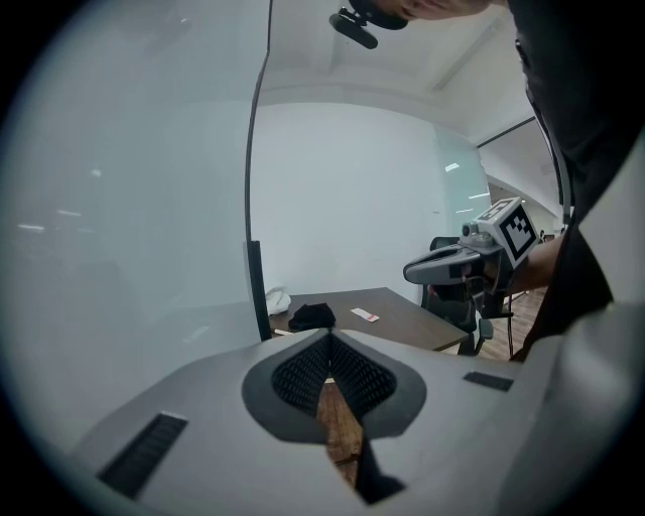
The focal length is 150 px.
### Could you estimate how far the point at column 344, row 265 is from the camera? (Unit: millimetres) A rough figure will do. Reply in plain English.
1218 millimetres or so.

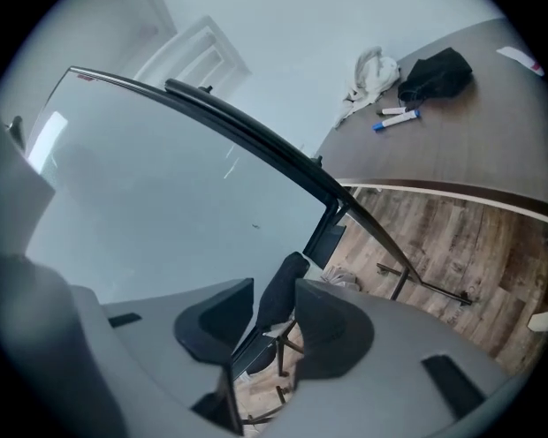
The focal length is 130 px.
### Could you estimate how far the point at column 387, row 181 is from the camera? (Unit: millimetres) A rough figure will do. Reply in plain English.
215 millimetres or so.

